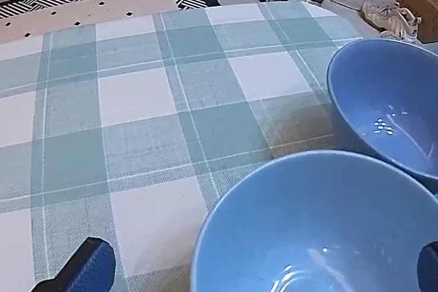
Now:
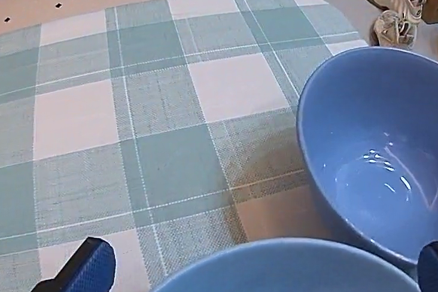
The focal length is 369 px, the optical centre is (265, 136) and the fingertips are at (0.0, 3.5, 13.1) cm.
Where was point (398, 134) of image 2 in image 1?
[401, 108]
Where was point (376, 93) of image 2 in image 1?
[387, 74]
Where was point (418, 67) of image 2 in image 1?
[420, 56]
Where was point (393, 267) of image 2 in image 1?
[411, 178]
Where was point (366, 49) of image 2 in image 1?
[376, 40]
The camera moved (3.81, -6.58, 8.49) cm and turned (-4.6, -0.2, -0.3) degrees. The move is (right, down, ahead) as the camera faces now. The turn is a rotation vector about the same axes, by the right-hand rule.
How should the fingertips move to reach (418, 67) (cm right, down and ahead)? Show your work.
Same point in image 1: (420, 56)
Lens distortion: too large to triangulate
Estimated depth: about 30.8 cm
Right of the camera: about 13.8 cm
Down from the camera: about -6.1 cm
From the fingertips = (right, down, depth) - fingertips = (13.8, -6.1, 30.8) - (0.0, 3.5, 13.1) = (13.8, -9.6, 17.7) cm
Would the fingertips close on that exact spot? no
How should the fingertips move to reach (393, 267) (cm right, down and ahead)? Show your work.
Same point in image 1: (411, 178)
Lens distortion: too large to triangulate
Estimated depth: about 18.6 cm
Right of the camera: about 7.1 cm
Down from the camera: about 7.3 cm
From the fingertips = (right, down, depth) - fingertips = (7.1, 7.3, 18.6) - (0.0, 3.5, 13.1) = (7.1, 3.8, 5.5) cm
Would the fingertips close on that exact spot? no
